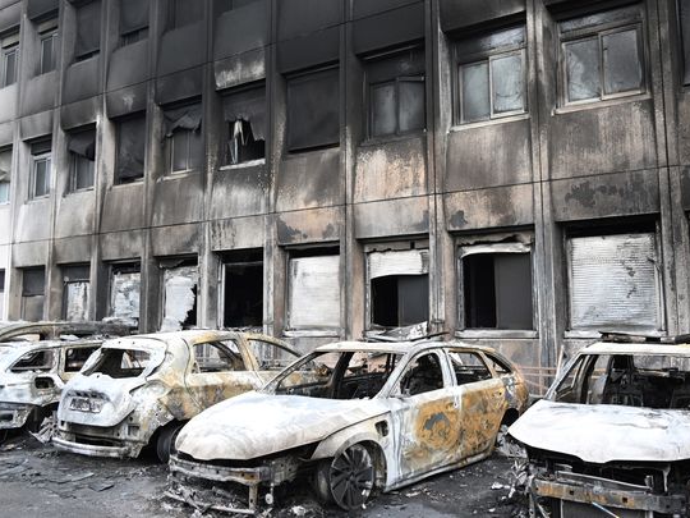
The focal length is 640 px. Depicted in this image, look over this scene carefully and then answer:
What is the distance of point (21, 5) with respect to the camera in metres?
19.4

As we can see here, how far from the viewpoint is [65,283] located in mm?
17407

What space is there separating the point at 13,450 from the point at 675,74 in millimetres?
10883

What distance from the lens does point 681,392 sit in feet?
21.4

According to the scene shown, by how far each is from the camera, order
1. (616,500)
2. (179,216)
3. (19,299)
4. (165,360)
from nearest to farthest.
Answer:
(616,500) → (165,360) → (179,216) → (19,299)

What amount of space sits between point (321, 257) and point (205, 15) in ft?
22.0

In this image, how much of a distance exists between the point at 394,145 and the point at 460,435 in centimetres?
666

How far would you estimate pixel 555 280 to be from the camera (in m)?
10.1

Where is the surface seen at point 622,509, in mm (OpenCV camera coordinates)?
(1944, 1751, 4407)

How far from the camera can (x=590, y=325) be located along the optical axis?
1008 centimetres

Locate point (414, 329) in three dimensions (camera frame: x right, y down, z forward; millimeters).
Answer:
(1262, 1271, 11477)

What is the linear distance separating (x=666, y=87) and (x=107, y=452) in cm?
920

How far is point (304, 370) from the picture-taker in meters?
7.89

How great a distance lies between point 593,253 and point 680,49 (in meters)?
3.39

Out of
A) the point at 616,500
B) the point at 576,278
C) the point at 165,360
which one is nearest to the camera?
the point at 616,500

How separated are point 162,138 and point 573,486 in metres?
13.7

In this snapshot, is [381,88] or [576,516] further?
[381,88]

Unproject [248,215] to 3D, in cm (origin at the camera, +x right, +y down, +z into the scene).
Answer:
(-208, -94, 1374)

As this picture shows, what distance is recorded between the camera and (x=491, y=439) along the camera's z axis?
7260 mm

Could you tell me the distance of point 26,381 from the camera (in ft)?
29.2

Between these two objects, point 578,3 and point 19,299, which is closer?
point 578,3

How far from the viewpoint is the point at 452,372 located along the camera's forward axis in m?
7.01

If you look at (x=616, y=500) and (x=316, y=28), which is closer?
(x=616, y=500)
